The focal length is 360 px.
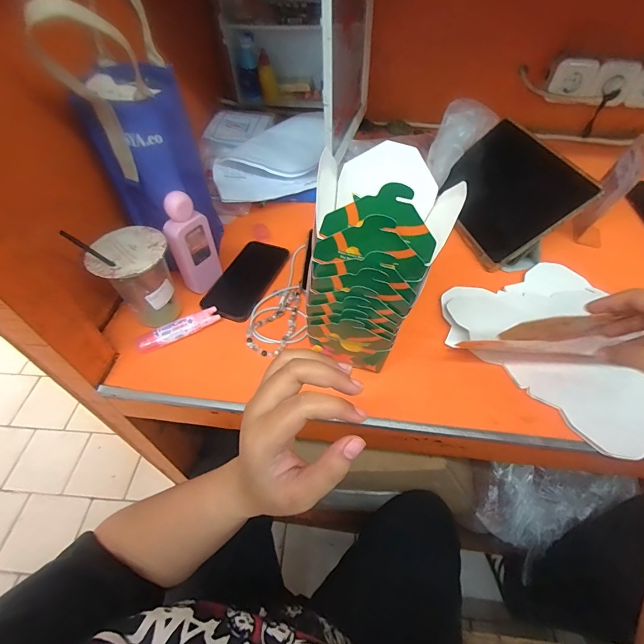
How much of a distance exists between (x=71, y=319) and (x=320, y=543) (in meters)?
0.920

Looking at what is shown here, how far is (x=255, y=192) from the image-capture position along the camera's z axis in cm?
65.6

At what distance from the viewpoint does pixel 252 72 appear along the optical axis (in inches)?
32.10

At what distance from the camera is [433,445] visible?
1.470 feet

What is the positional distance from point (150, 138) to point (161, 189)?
0.205 feet

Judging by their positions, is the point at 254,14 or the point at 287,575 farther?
the point at 287,575

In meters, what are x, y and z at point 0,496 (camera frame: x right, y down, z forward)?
(-1.069, 0.581, 1.214)

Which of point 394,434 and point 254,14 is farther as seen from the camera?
point 254,14

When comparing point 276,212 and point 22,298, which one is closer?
point 22,298

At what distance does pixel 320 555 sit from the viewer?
3.295 ft

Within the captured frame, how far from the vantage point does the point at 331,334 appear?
0.397m

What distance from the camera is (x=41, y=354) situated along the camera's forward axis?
401mm

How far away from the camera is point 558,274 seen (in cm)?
56.9

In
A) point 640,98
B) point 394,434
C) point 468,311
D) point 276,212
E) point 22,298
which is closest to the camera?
point 22,298

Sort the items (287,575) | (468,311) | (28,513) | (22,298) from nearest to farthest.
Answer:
(22,298) < (468,311) < (287,575) < (28,513)

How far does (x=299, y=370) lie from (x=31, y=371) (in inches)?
67.96

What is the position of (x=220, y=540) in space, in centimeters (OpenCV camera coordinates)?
(-8.4, 18.1, 30.2)

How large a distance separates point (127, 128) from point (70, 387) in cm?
31.9

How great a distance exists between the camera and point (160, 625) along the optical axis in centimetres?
25.3

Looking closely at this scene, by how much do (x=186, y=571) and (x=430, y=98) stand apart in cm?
105.1

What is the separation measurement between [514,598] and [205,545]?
100.0 centimetres

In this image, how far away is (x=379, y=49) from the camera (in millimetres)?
890

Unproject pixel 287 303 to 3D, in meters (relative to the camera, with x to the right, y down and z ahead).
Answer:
(-0.052, -0.028, 0.540)
